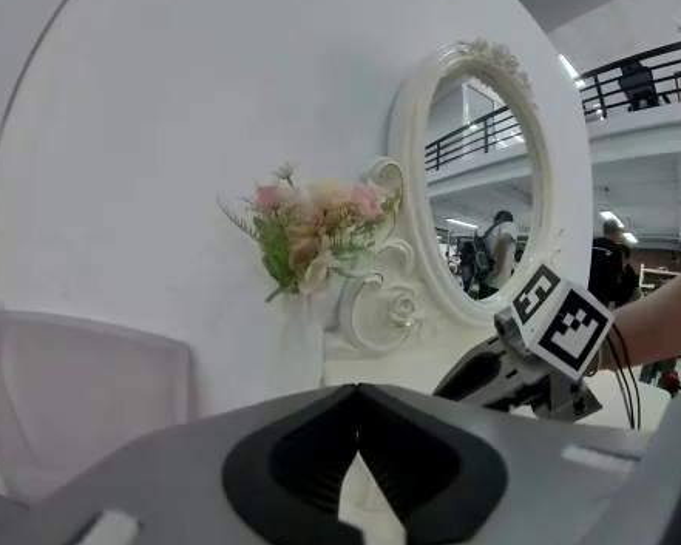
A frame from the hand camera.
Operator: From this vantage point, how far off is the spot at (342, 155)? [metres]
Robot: It's roughly 0.35 metres from the lens.
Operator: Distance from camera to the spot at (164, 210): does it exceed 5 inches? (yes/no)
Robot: Yes.
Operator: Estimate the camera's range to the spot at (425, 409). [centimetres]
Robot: I'd estimate 8 centimetres.
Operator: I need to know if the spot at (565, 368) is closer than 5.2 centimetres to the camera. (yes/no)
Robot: No.
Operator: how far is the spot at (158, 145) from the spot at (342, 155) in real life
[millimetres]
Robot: It's about 281 millimetres.
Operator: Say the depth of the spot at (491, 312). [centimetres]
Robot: The spot at (491, 312) sits about 43 centimetres away.
